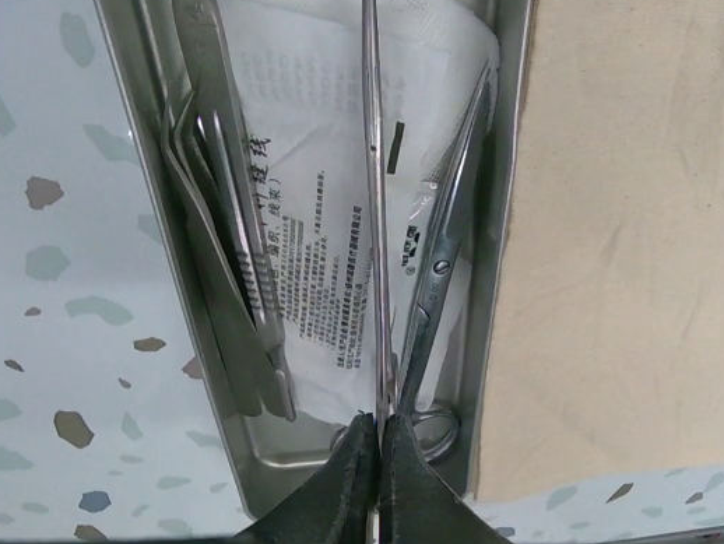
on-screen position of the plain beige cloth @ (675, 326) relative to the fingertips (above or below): above
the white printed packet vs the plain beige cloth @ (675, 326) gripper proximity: the white printed packet
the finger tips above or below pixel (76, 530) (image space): above
